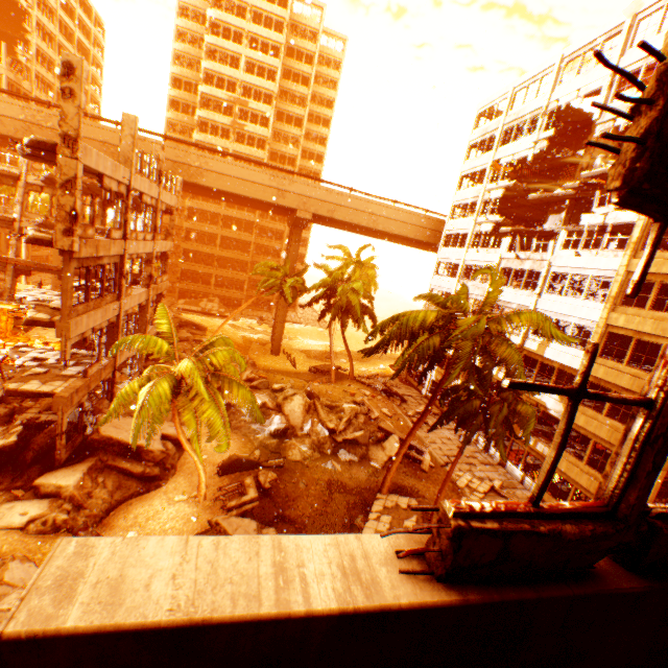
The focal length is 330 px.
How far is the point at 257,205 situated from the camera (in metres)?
39.5

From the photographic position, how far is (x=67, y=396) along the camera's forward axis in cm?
1293

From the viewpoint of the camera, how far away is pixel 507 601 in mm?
1821

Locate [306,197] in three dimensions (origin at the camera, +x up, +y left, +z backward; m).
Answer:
(14.40, 2.92, -35.31)

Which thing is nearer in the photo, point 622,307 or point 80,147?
point 80,147

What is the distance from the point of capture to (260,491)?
1655 centimetres

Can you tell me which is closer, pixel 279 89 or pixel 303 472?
pixel 303 472

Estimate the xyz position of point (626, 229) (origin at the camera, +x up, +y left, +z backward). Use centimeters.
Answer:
(695, -1941, -2214)

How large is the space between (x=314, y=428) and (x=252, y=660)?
20.8 metres

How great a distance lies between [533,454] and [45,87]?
7162cm

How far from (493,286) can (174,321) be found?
89.7 feet

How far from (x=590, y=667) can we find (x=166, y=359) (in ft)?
38.6

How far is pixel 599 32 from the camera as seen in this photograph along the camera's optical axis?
22.0 metres

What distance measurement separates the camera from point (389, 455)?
21172 mm

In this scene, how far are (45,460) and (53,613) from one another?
17463mm

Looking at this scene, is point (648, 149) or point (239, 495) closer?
point (648, 149)

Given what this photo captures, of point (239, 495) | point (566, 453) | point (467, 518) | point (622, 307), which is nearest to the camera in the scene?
point (467, 518)

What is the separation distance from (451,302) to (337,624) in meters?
13.0

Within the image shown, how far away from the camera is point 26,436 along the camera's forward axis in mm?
13820

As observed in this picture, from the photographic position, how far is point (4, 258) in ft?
69.8

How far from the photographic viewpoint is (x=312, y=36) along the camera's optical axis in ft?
173

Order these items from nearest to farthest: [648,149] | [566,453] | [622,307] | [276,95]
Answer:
[648,149] < [622,307] < [566,453] < [276,95]

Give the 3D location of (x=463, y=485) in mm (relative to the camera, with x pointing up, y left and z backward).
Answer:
(-9463, -8097, -20812)
